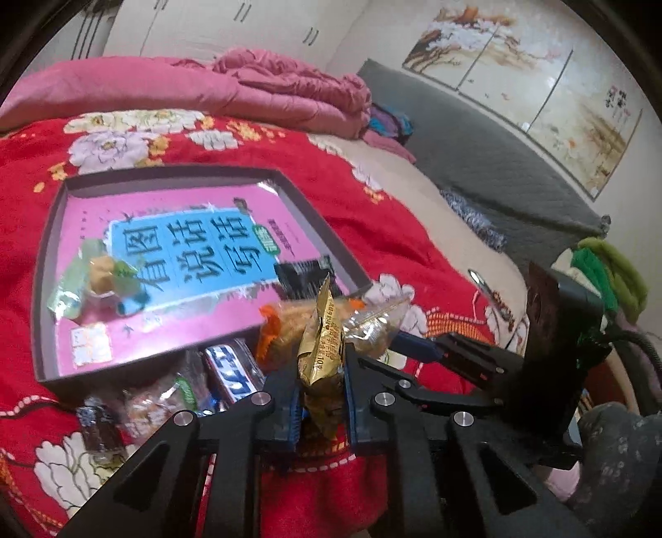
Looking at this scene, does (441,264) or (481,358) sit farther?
(441,264)

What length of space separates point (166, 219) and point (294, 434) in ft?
0.82

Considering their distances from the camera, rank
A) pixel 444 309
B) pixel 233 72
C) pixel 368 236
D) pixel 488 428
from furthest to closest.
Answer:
1. pixel 233 72
2. pixel 368 236
3. pixel 444 309
4. pixel 488 428

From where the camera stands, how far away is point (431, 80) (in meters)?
1.39

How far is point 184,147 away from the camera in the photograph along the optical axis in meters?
0.30

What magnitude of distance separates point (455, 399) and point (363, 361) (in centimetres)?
6.3

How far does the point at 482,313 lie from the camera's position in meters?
0.38

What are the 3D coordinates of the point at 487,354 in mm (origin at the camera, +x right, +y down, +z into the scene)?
(130, 57, 170)

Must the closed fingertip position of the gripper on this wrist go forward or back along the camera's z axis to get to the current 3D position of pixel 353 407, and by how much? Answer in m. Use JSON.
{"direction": "back", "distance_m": 0.053}

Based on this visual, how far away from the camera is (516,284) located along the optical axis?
81.8 cm

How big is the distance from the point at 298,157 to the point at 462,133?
4.481ft

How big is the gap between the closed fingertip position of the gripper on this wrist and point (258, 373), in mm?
47

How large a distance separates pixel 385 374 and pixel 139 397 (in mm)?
148

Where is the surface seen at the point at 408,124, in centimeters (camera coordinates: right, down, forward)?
(54.0, -104.8, 138.8)

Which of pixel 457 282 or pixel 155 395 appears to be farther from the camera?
pixel 457 282

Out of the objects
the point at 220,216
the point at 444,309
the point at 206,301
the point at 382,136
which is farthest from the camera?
the point at 382,136

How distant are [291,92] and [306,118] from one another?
0.11 m

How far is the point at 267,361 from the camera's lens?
0.537 ft

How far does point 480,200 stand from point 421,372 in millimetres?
1333

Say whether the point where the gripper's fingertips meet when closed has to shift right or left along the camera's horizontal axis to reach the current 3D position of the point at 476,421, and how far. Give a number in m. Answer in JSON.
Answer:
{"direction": "right", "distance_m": 0.047}

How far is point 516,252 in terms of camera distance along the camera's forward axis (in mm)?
1087

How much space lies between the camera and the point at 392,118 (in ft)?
4.38

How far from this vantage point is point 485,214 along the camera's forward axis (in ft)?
3.86

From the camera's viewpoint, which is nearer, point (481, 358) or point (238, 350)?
point (238, 350)

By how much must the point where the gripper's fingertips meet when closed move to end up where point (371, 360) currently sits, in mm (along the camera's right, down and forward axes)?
(29, 14, 26)

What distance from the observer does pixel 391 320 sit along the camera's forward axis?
17.1 centimetres

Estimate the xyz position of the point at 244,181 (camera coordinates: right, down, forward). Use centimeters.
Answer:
(-11.3, -14.3, 32.3)
